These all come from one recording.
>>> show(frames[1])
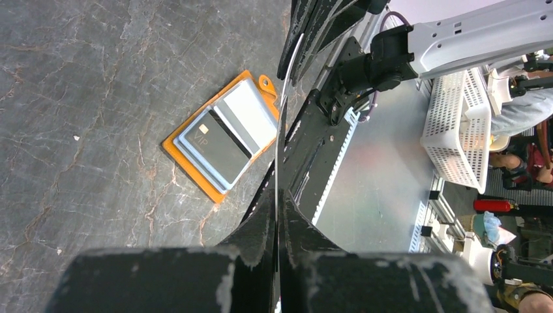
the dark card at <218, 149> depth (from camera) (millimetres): 358
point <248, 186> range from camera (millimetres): 401
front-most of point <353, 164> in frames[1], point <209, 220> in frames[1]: point <209, 220> in frames[1]
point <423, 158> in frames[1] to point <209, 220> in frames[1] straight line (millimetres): 657
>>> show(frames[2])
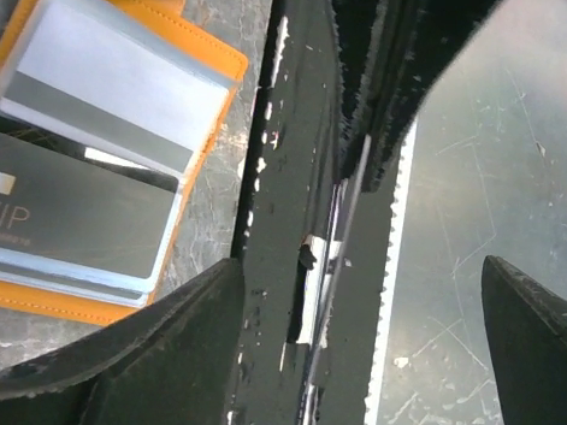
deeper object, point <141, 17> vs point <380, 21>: point <141, 17>
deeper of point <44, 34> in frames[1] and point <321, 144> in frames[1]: point <321, 144> in frames[1]
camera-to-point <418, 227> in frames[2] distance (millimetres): 393
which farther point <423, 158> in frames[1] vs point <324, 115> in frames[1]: point <423, 158> in frames[1]
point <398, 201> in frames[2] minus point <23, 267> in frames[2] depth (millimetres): 132
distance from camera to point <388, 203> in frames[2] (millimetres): 376
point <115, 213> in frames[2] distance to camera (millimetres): 269
